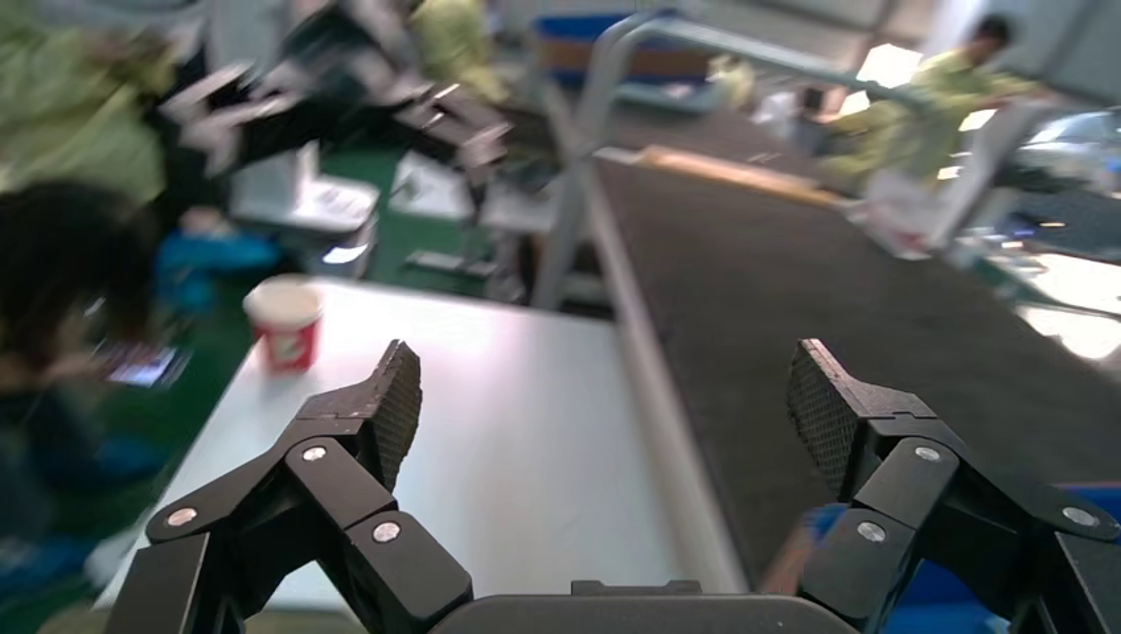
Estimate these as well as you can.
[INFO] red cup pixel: (284, 324)
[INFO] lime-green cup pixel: Not in this picture
